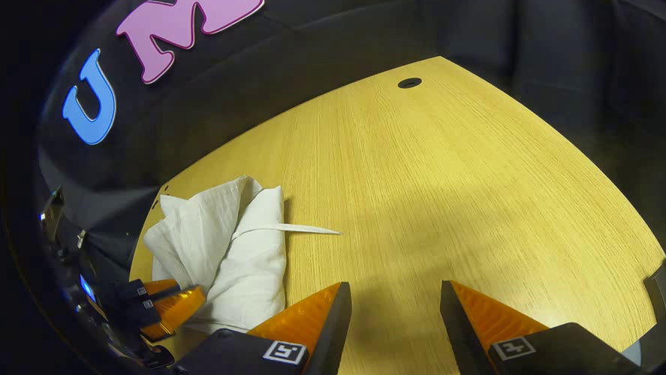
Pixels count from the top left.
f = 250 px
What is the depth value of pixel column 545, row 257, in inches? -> 6 in
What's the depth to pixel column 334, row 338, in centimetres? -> 9 cm
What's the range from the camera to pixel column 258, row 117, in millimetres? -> 654 mm
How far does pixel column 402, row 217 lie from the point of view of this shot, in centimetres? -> 27 cm
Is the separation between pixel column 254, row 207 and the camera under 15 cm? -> no
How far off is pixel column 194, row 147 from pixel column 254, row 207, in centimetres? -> 50 cm
